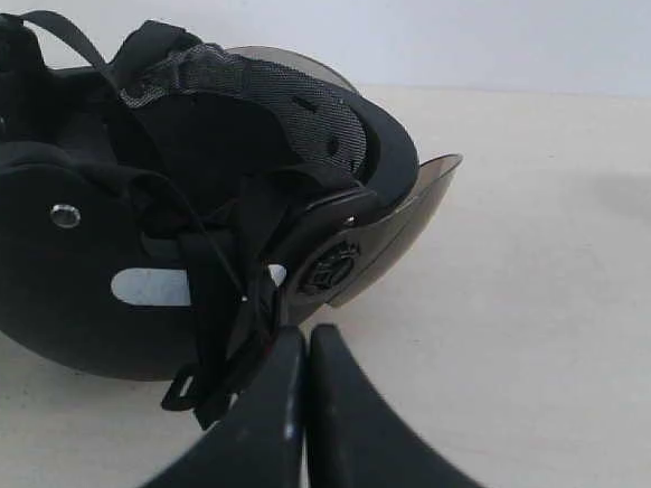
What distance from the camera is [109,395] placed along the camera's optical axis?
311 millimetres

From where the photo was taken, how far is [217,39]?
67.0 cm

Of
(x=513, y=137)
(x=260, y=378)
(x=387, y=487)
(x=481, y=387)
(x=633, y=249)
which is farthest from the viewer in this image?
(x=513, y=137)

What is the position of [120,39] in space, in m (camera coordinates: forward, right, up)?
(0.680, -0.258, 0.256)

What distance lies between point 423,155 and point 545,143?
14.1 centimetres

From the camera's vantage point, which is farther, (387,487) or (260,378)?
(260,378)

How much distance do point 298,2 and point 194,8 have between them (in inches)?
4.95

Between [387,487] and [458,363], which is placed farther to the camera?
[458,363]

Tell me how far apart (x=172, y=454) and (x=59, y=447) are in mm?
58

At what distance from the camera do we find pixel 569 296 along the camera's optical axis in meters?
0.40

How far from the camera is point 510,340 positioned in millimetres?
361

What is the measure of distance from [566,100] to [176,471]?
733 millimetres

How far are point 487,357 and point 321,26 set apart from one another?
0.46 meters

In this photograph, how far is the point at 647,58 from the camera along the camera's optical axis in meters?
0.65

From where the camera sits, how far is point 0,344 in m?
0.33

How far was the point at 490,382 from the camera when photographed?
1.095ft

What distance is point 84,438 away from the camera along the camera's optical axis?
29.0cm

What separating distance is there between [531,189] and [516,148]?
0.272 feet

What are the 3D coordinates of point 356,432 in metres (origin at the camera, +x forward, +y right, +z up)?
(0.078, 0.004, -0.026)

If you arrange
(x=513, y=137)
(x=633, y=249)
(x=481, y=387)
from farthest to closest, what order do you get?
(x=513, y=137), (x=633, y=249), (x=481, y=387)

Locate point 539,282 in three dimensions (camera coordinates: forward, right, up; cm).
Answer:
(40.9, 15.5, -2.8)

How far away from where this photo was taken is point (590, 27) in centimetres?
63.2

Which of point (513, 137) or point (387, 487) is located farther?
point (513, 137)
